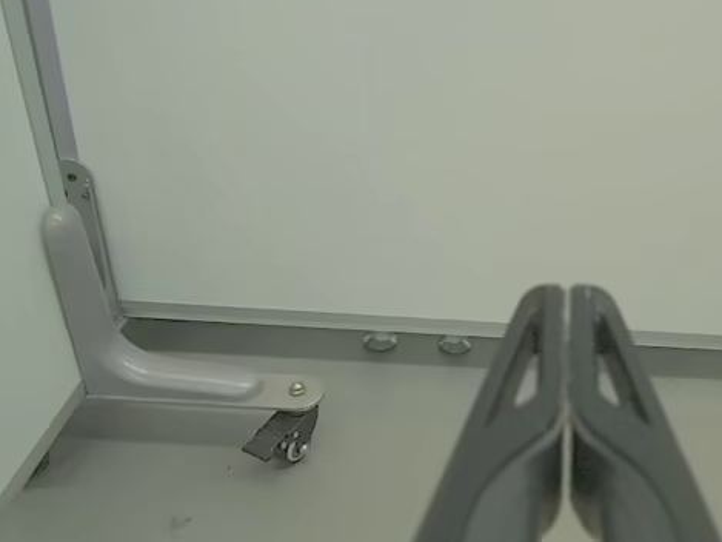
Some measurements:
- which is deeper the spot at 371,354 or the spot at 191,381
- the spot at 371,354
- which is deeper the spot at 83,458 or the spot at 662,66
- the spot at 83,458
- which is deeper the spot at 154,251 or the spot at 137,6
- the spot at 154,251
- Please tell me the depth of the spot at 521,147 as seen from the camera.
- 68.5cm
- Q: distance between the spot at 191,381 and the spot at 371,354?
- 22.4cm
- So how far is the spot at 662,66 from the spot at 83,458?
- 63.4cm
